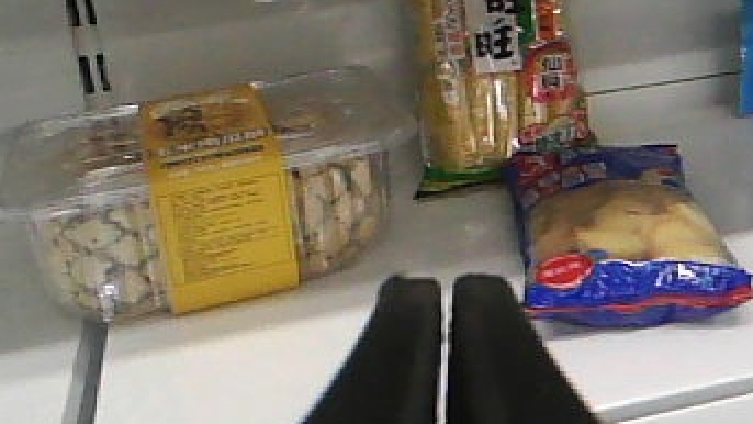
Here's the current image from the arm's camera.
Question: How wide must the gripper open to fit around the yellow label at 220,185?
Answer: Approx. 0.072 m.

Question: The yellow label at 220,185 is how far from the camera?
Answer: Approx. 0.581 m.

